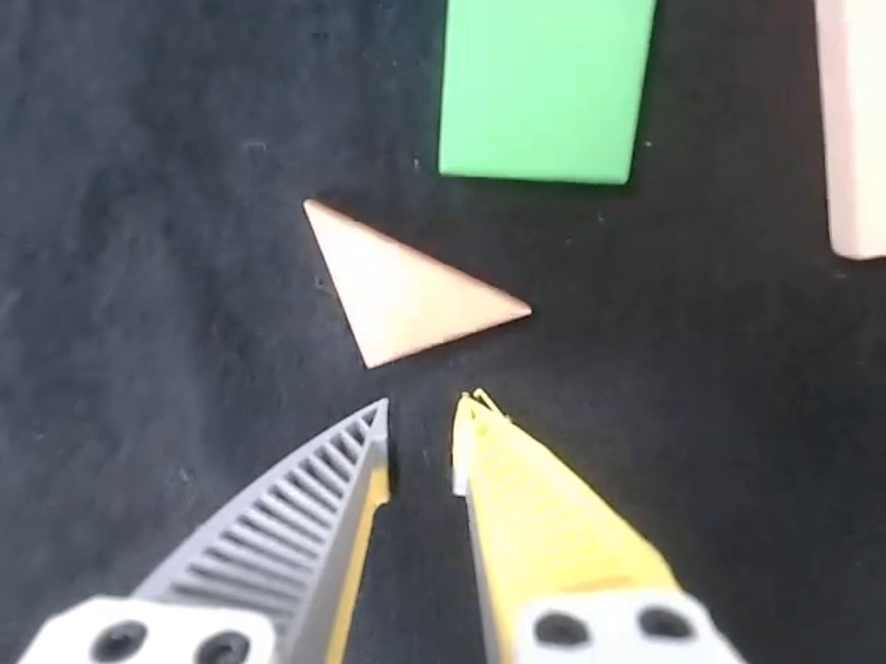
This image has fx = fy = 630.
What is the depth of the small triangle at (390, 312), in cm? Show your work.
True span ≈ 2.7 cm
Opposite edges: (365, 366), (420, 252)
Span in pixels = √((420 - 365)² + (366 - 252)²) = 127 px
Depth = focal length · true span / span in pixels = 630 · 2.7 / 127 = 13.4 cm
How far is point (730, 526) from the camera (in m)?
0.152
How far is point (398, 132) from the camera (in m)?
0.125
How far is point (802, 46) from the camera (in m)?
0.120
